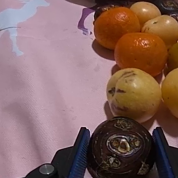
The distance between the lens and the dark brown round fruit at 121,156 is 97mm.
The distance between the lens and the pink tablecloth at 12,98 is 163mm.
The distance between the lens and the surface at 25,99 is 157mm.
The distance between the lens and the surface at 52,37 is 227mm.
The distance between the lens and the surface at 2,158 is 129mm.
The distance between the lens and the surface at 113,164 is 97mm.
